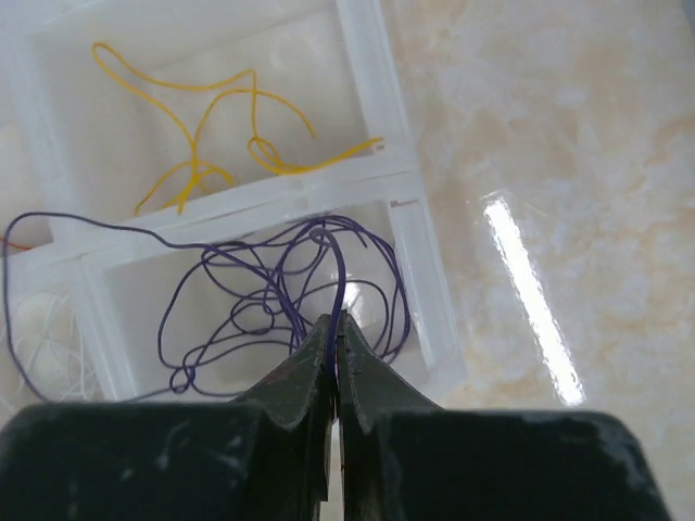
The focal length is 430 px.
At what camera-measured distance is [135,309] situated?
235mm

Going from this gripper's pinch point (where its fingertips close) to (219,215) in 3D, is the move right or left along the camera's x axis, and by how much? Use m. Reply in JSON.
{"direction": "left", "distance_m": 0.058}

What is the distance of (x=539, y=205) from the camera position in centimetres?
25.4

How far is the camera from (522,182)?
0.834 feet

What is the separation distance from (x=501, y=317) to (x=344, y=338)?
180 millimetres

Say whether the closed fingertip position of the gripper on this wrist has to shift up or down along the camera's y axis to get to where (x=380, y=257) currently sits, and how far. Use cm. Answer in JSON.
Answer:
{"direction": "up", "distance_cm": 2.4}

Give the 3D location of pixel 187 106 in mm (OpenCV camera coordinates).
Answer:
(-105, -103, 278)

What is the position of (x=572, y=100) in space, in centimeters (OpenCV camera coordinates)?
(13.0, -9.5, 24.3)

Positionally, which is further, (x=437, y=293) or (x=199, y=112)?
(x=199, y=112)

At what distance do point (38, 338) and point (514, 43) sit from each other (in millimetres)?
391

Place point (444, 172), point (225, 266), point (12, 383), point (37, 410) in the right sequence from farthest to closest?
point (12, 383) > point (225, 266) > point (444, 172) > point (37, 410)

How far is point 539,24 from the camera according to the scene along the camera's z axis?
0.241 meters

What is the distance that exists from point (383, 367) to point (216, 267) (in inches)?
8.62

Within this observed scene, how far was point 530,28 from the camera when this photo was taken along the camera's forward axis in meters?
0.242

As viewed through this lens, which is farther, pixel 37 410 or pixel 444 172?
pixel 444 172

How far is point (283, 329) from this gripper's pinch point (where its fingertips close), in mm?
148

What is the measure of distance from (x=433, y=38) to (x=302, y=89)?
8.4cm

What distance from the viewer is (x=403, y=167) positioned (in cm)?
22.1

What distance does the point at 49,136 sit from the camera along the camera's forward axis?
0.215 metres

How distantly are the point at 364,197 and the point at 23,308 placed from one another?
28.9 cm

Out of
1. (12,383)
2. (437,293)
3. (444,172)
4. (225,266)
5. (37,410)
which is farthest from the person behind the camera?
(12,383)

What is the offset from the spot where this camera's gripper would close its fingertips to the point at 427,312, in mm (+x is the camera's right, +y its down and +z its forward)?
(47, 6, 84)

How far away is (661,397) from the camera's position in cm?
25.7

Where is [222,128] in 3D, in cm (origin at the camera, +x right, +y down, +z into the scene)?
(-8.2, -8.9, 27.7)

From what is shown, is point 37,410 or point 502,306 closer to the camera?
point 37,410

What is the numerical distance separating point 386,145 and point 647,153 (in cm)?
15.3

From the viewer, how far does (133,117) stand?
260mm
